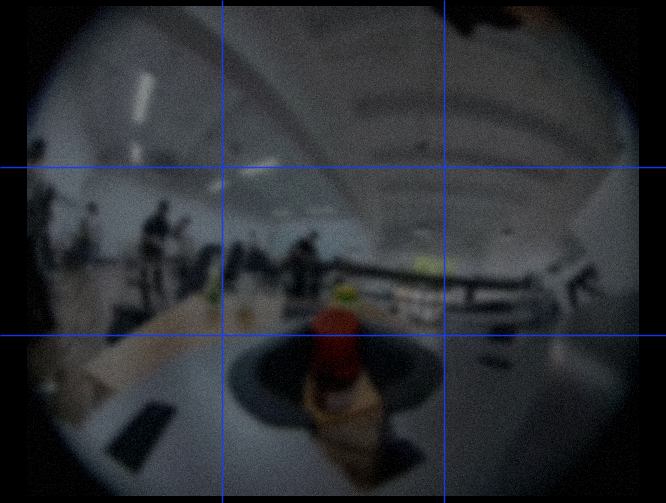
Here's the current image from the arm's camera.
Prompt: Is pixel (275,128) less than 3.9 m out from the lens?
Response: Yes

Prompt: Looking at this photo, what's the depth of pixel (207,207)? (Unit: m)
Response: 3.81

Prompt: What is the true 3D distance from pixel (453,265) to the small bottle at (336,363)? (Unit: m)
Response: 7.42

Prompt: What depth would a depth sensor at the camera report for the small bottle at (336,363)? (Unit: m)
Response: 0.08

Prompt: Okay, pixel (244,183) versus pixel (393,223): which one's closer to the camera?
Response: pixel (244,183)

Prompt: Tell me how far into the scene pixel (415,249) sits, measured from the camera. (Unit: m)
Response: 5.71

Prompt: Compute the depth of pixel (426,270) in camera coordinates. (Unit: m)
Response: 5.46

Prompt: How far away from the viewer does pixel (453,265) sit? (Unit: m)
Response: 5.30

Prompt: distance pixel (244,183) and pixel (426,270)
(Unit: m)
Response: 8.07

